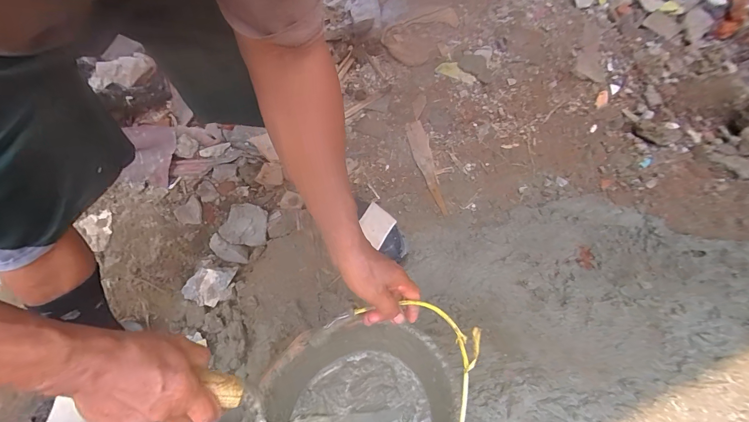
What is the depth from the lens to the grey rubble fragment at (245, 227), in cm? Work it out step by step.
Edges: (218, 229), (267, 229)
True size across the view: about 11.7 cm
Apparent size = 267 - 218 = 49 px
Focal length: about 330 px
Distance from the camera = focal length * true size / apparent size = 330 * 11.7 / 49 = 78.8 cm
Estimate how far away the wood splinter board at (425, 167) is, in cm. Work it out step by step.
Edges: (415, 120), (443, 214)
True size across the view: about 25.5 cm
Apparent size = sqrt((443 - 415)^2 + (214 - 120)^2) = 98 px
Distance from the camera = focal length * true size / apparent size = 330 * 25.5 / 98 = 85.9 cm
